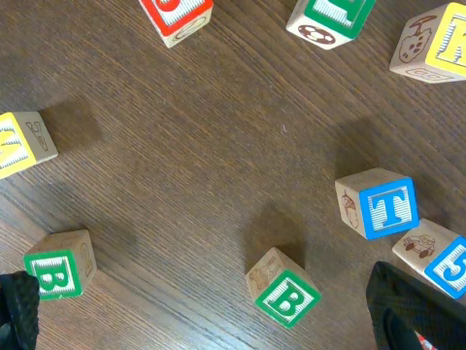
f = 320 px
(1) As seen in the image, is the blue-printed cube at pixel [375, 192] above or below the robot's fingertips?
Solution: The blue-printed cube at pixel [375, 192] appears above the robot's fingertips in the image.
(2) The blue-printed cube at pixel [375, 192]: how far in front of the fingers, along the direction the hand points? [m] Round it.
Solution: 0.08 m more.
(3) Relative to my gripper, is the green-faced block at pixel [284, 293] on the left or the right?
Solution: Going by the photo, right.
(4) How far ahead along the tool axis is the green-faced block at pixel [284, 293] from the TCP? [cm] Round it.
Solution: Approximately 7 cm.
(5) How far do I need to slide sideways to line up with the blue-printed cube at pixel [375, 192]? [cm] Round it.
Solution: Best guess: 10 cm right.
